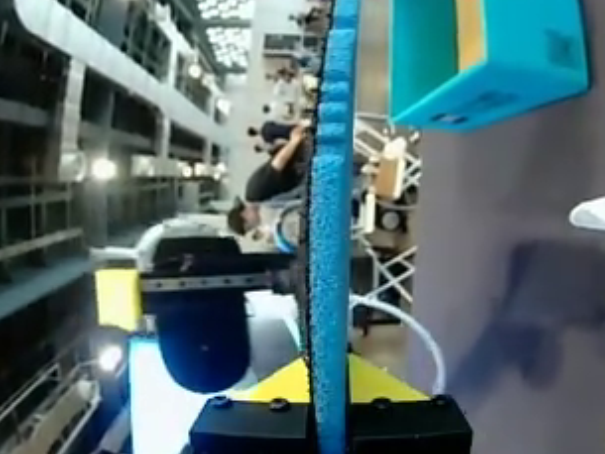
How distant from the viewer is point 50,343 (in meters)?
5.615

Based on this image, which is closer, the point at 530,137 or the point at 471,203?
the point at 530,137

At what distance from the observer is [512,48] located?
350 millimetres

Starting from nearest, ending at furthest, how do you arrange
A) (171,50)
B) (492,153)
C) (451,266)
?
(492,153)
(451,266)
(171,50)

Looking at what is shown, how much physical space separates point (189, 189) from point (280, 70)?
2.749 meters

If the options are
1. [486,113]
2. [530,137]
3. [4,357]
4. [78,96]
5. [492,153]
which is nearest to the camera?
[530,137]

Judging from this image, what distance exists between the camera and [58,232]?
6069 millimetres

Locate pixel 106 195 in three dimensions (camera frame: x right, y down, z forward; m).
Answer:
(-3.461, -0.517, 6.766)

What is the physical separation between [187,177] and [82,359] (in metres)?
3.925

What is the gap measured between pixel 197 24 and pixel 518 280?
8.060 m

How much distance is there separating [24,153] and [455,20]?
20.542 feet

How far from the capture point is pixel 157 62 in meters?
7.335

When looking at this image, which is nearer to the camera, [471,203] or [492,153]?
[492,153]

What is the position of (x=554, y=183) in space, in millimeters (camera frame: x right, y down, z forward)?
(308, -51, 445)

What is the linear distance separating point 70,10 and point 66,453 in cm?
686.9

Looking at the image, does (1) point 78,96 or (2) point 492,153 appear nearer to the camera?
(2) point 492,153

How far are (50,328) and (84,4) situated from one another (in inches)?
201.66

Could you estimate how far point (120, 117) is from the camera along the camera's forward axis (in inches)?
276.55

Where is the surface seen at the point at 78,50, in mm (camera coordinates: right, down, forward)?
(-3375, -2539, 5153)

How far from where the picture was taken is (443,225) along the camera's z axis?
80.4cm

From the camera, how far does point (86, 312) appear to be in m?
6.615

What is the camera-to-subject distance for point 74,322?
6.281 meters

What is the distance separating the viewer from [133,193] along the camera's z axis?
7.371 meters
